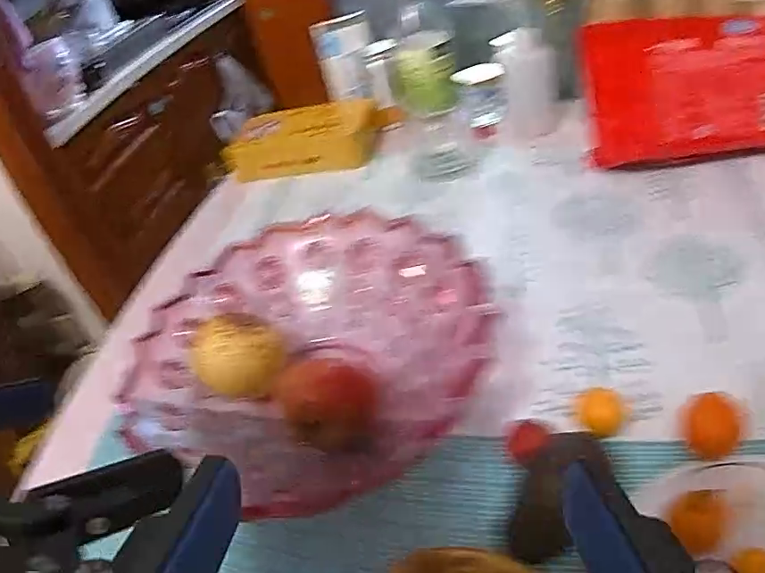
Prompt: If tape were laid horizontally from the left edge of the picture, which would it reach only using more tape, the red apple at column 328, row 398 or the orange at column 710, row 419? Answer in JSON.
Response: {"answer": "the orange"}

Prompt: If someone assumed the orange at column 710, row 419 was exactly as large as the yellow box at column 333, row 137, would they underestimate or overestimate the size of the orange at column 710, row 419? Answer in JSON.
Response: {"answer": "overestimate"}

